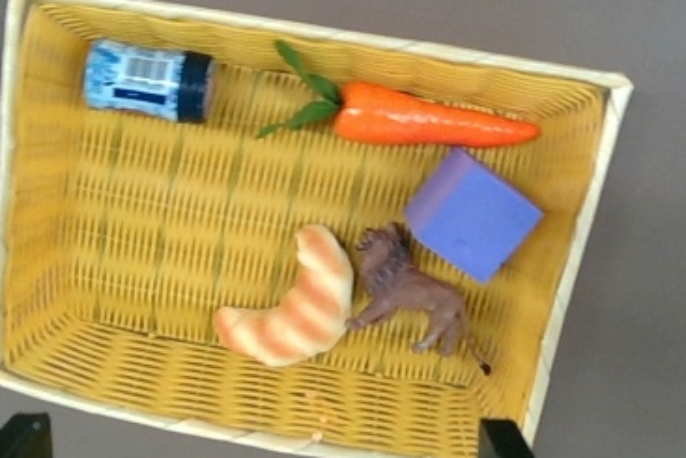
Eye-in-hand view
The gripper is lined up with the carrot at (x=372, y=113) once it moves 4.8 centimeters to the right and 6.1 centimeters up.
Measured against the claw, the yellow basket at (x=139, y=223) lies left.
